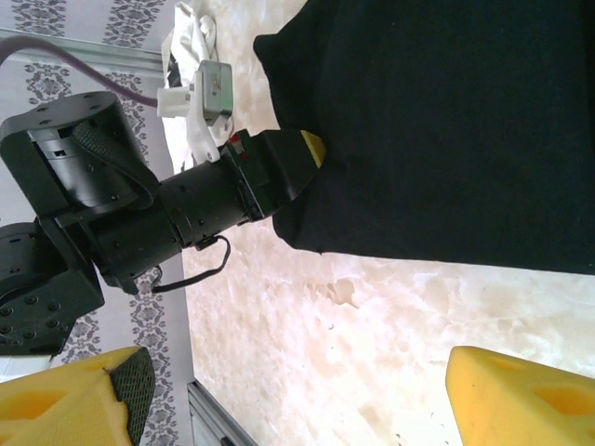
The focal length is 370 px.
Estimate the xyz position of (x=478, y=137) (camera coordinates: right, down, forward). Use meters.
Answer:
(0.108, -0.053, 0.217)

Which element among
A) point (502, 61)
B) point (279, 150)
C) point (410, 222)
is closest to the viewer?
point (502, 61)

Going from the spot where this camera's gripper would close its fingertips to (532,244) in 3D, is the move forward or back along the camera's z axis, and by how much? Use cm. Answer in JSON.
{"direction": "forward", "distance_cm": 10.5}

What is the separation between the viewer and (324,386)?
39.0 centimetres

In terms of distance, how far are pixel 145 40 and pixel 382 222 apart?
0.67 m

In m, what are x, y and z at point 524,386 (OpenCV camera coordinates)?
(0.043, 0.030, 0.069)

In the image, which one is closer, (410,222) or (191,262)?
(410,222)

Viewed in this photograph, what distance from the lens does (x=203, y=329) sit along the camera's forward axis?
71.1cm

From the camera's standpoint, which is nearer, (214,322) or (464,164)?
(464,164)

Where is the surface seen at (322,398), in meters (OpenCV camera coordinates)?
(0.027, 0.187, 0.397)

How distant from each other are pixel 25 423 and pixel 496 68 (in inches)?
9.59

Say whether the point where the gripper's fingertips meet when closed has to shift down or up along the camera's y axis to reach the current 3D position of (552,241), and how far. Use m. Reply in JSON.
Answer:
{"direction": "up", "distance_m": 0.028}

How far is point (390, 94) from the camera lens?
0.864 ft

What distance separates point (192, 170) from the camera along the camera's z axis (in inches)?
10.69

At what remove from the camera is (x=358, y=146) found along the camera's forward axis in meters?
0.29

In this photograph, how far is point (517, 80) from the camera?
0.636 feet

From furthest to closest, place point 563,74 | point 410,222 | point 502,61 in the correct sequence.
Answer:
point 410,222 > point 502,61 > point 563,74

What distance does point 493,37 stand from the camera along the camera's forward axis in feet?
0.66

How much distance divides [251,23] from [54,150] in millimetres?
323

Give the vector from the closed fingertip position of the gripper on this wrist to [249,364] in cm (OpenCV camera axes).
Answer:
(-7.2, 17.0, 45.2)

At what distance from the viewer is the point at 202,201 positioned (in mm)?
262

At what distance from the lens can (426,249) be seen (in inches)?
9.86

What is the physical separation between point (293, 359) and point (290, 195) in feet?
0.78

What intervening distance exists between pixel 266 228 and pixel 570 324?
0.33 meters

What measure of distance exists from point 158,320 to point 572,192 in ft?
2.63

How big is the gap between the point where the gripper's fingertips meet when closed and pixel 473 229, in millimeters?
174

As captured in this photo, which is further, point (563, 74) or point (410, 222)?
point (410, 222)
